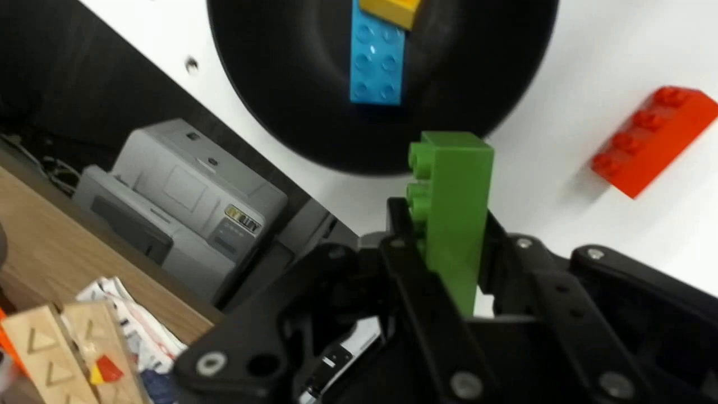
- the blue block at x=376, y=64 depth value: 10 inches
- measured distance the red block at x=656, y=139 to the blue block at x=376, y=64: 6 inches
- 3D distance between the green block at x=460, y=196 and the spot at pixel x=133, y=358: 20 inches
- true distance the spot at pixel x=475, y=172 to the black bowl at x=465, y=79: 5 inches
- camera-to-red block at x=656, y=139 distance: 9 inches
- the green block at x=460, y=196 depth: 6 inches
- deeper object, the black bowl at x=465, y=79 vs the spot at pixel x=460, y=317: the black bowl at x=465, y=79
